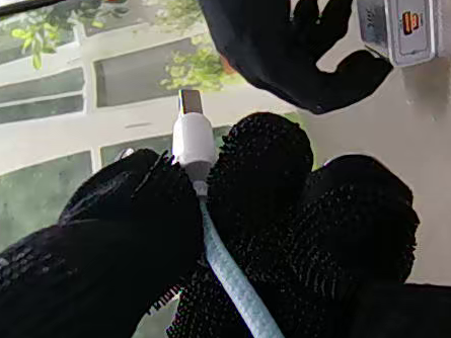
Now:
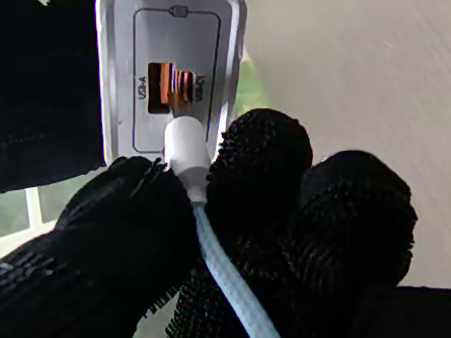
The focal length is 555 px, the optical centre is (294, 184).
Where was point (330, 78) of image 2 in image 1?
[366, 127]
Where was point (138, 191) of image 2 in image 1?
on the gripper
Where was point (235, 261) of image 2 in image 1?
on the gripper
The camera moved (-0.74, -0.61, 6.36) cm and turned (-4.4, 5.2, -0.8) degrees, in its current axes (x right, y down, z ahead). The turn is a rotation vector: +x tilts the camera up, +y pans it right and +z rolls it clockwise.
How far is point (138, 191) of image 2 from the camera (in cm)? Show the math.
Same point in image 1: it moves with the camera, so can't triangulate
Depth ≈ 8.6 cm
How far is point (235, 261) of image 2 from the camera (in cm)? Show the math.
Same point in image 1: it moves with the camera, so can't triangulate
Depth ≈ 9.8 cm
